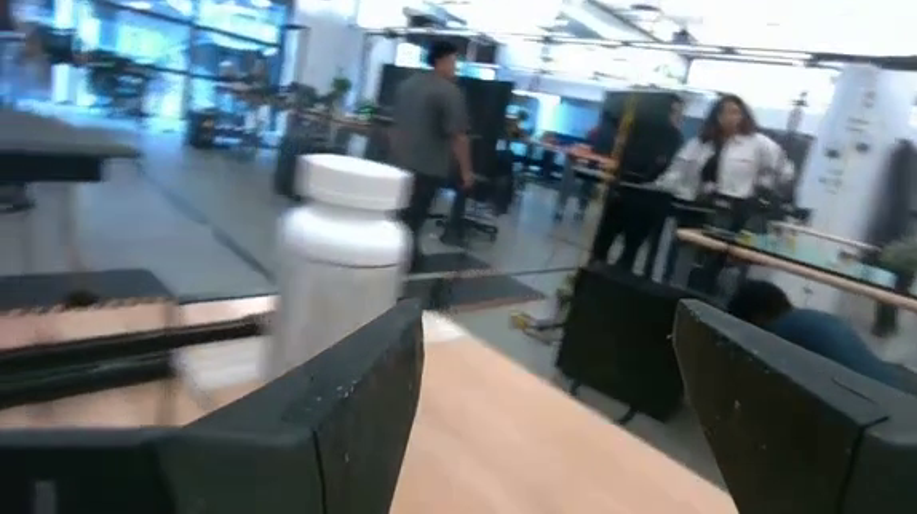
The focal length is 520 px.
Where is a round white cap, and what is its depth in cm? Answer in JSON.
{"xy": [345, 181], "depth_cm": 25.4}
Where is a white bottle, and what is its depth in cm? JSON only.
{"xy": [342, 243], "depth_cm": 25.2}
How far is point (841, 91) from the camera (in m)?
3.530
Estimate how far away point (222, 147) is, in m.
4.899
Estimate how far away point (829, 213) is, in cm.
361.1
